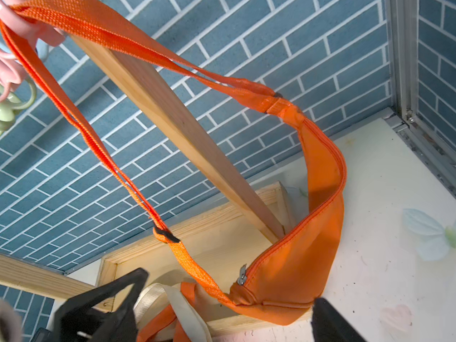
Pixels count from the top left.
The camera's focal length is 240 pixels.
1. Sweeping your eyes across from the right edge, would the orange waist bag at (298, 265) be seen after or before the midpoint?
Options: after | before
before
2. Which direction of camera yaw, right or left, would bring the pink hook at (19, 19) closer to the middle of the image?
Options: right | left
left
